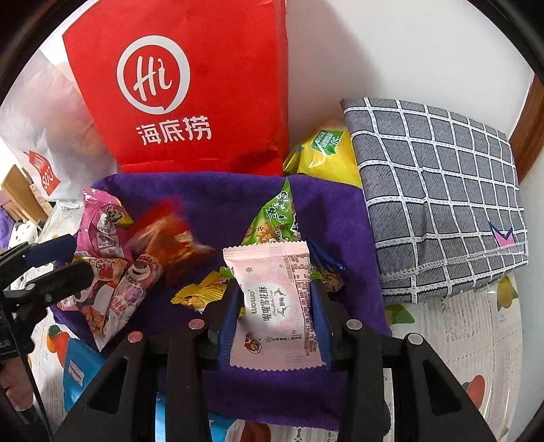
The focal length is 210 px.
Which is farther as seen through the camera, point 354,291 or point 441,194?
point 441,194

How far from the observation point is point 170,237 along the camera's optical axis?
18.5 centimetres

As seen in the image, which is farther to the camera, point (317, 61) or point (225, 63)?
point (317, 61)

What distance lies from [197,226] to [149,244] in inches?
2.22

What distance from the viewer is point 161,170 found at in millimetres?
220

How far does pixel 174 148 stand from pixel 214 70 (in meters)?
0.10

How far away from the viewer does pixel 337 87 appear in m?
0.22

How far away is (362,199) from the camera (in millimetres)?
185

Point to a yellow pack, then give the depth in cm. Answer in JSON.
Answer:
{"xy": [326, 150], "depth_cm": 20.8}

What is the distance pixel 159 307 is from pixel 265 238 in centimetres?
12.4

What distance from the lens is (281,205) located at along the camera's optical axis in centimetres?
15.0

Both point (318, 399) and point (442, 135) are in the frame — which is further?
point (442, 135)

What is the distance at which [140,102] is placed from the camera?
0.14 m

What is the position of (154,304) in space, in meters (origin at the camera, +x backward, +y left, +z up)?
(-0.166, 0.117, -0.070)

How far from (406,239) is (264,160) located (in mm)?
155

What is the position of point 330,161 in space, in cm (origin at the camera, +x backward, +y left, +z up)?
(-20.6, -5.6, 7.3)

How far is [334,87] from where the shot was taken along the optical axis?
0.723ft

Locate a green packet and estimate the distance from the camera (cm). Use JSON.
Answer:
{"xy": [275, 218], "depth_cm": 14.8}

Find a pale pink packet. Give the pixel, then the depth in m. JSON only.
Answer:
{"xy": [275, 306], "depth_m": 0.100}

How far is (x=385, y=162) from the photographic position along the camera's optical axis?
18.0 centimetres

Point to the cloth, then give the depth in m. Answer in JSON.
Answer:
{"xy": [211, 201], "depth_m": 0.223}
